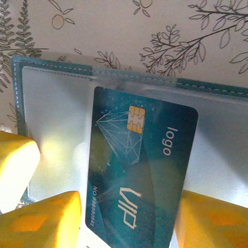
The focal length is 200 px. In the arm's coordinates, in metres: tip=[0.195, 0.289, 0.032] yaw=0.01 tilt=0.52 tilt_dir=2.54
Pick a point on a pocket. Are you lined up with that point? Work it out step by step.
Pocket: at (133, 80)
Where the gripper would land: (129, 197)
Error right in the picture ≈ -0.002 m
Error up in the picture ≈ 0.055 m
Picture right, in the arm's axes = (cos(yaw), sin(yaw)) = (cos(0.01), sin(0.01)) = (1.000, 0.010)
Picture up, in the arm's axes = (-sin(yaw), cos(yaw)) = (-0.010, 1.000)
Move = error right · picture right + error up · picture up = -0.002 · (1.000, 0.010) + 0.055 · (-0.010, 1.000) = (-0.003, 0.055) m
Target = tip + move = (0.195, 0.289) + (-0.003, 0.055) = (0.192, 0.344) m
Distance to move = √((-0.003)² + 0.055²) = 0.055 m
Lined up (within 0.02 m)? 0.055 ≥ 0.02, so no
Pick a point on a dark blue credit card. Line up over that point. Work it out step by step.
Dark blue credit card: at (138, 165)
Where the gripper would land: (129, 197)
Error right in the picture ≈ 0.005 m
Error up in the picture ≈ 0.017 m
Picture right, in the arm's axes = (cos(yaw), sin(yaw)) = (cos(0.01), sin(0.01)) = (1.000, 0.010)
Picture up, in the arm's axes = (-sin(yaw), cos(yaw)) = (-0.010, 1.000)
Move = error right · picture right + error up · picture up = 0.005 · (1.000, 0.010) + 0.017 · (-0.010, 1.000) = (0.005, 0.017) m
Target = tip + move = (0.195, 0.289) + (0.005, 0.017) = (0.200, 0.306) m
Distance to move = √(0.005² + 0.017²) = 0.018 m
Lined up already (within 0.02 m)? 0.018 < 0.02, so yes
